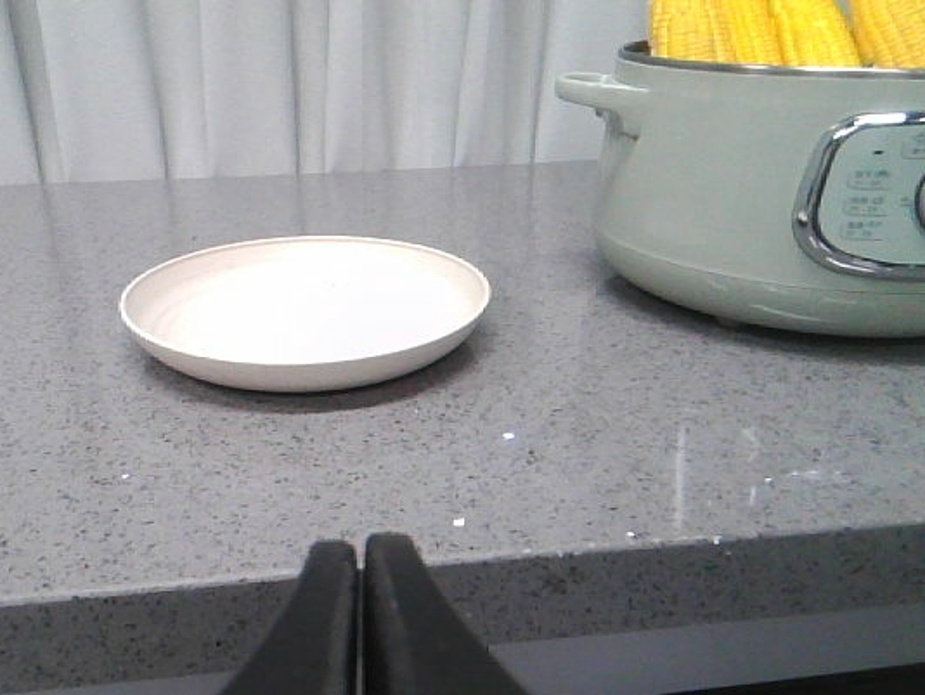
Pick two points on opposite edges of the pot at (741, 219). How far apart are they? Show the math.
Physical span ≈ 12.2 cm
Edges: (732, 319), (756, 67)
Span in the image = √((756 − 732)² + (319 − 67)²) = 253 px
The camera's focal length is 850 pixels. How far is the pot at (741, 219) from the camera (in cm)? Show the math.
Distance = focal length × physical span ÷ span in the image = 850 × 12.2 ÷ 253 = 41.0 cm
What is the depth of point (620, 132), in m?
0.47
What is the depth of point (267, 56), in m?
0.81
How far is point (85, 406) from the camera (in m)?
0.40
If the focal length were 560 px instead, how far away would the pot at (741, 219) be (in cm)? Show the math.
Distance = focal length × physical span ÷ span in the image = 560 × 12.2 ÷ 253 = 27.0 cm
